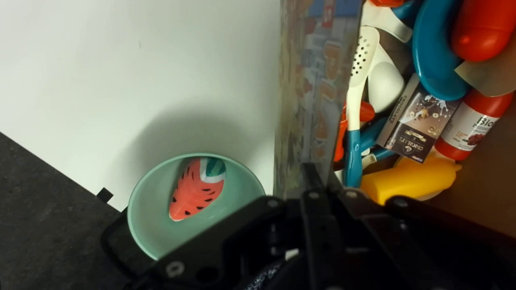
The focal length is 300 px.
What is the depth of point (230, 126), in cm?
41.9
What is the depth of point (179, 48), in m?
0.370
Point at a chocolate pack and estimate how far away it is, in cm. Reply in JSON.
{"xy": [417, 121], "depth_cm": 28.1}
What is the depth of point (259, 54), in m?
0.390
